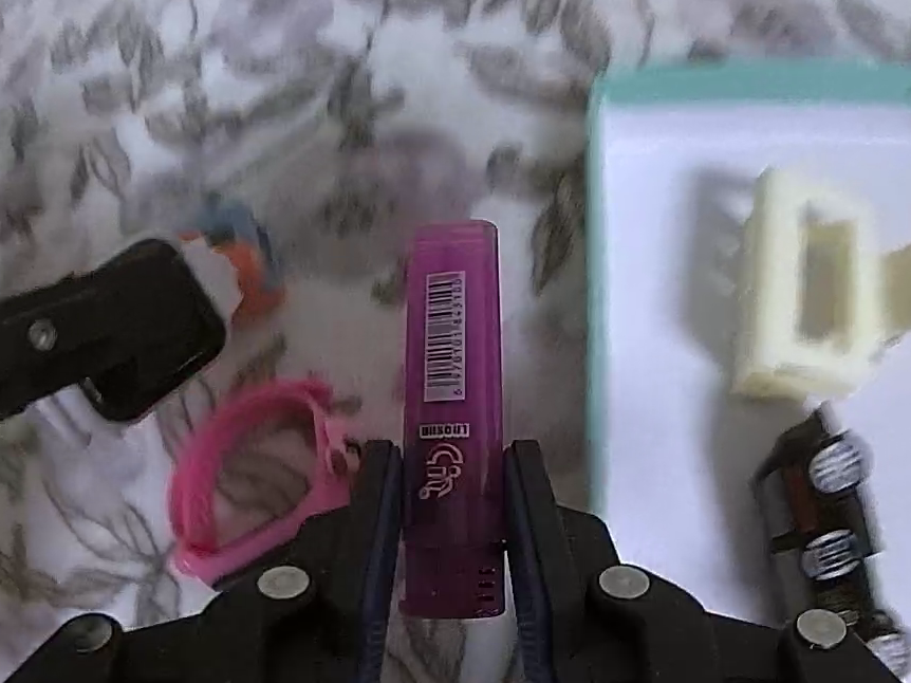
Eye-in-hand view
camera depth of the teal-rimmed tray at column 856, row 84 (inches) = 6.3
width of the purple lighter at column 451, row 411 in scene (inches) = 0.7
3D dist the cream hair clip at column 803, row 311 to the black toy car at column 824, row 517 (inches) = 1.9
